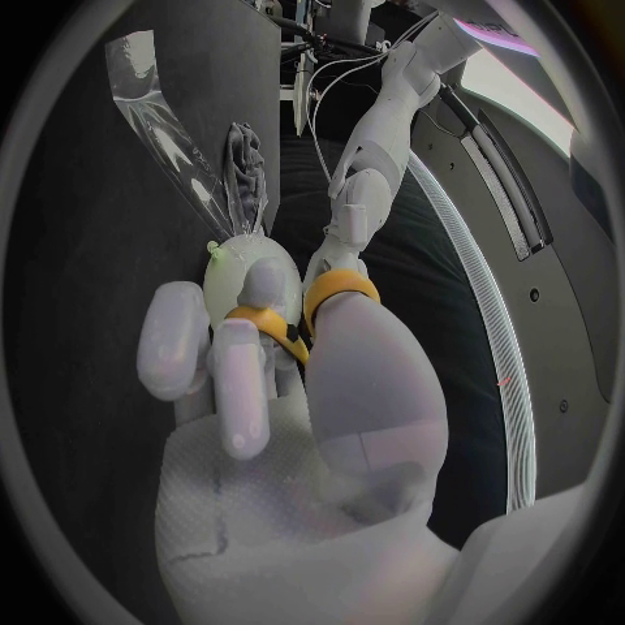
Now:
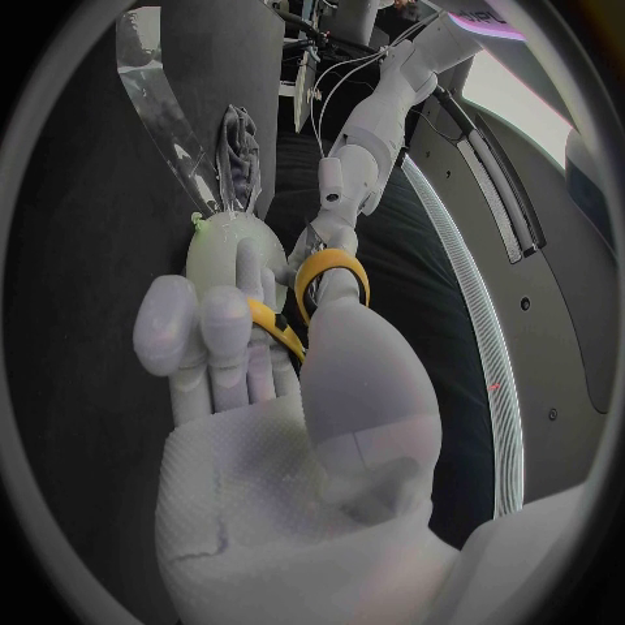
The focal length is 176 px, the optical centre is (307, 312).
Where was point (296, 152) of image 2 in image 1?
[298, 155]
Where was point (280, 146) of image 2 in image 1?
[282, 151]
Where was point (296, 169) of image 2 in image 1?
[299, 173]
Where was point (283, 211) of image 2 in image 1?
[289, 217]
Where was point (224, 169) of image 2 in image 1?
[232, 189]
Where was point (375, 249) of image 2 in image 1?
[382, 247]
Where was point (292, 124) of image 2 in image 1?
[293, 127]
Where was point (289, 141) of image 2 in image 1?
[290, 144]
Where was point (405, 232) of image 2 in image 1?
[412, 228]
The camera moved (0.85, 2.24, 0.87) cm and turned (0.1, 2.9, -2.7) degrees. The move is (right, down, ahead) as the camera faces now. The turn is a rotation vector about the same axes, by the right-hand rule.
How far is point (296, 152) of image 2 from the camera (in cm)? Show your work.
Same point in image 1: (298, 155)
Lens distortion: too large to triangulate
Depth: about 174.0 cm
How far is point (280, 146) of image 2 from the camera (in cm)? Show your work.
Same point in image 1: (282, 151)
Lens distortion: too large to triangulate
Depth: about 178.0 cm
